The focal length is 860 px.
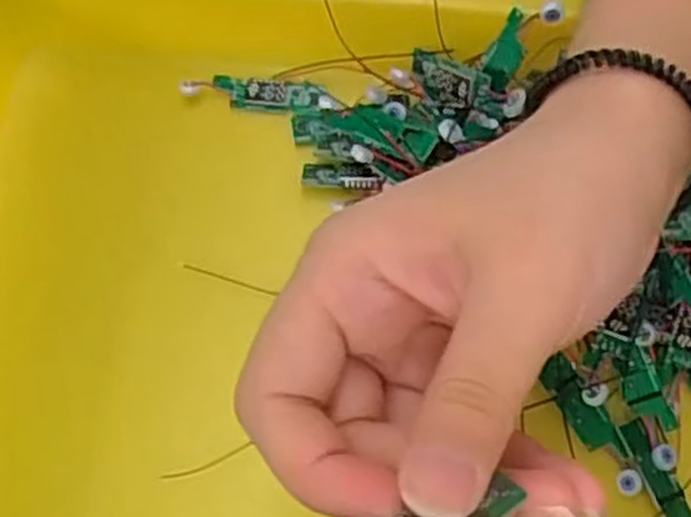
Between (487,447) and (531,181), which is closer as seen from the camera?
(487,447)

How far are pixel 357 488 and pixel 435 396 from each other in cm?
2.3

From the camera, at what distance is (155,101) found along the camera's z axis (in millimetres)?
331

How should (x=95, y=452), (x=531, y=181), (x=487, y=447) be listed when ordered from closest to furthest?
(x=487, y=447) → (x=531, y=181) → (x=95, y=452)

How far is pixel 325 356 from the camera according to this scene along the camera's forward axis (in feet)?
0.577

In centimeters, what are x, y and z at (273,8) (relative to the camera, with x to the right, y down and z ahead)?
(-2.4, -8.7, 31.8)

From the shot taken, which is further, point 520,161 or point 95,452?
point 95,452

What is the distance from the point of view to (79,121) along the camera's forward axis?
0.320 meters

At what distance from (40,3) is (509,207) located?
0.727 feet

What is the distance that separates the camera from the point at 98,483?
29.3 cm

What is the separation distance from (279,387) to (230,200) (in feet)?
0.502

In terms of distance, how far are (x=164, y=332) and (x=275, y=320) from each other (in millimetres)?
139

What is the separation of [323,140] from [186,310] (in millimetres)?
77

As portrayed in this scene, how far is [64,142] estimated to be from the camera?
316 mm

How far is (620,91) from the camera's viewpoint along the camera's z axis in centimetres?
19.8

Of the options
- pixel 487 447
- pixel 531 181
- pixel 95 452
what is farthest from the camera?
pixel 95 452

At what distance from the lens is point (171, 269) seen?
1.001 feet

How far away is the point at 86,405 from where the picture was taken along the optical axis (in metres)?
0.301

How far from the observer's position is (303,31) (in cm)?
32.1

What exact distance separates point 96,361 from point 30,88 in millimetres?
99

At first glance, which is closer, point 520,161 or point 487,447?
point 487,447

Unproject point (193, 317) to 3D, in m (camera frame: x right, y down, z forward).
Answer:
(-0.053, 0.021, 0.305)

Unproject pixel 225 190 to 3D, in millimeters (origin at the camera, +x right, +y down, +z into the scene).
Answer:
(-42, -23, 317)
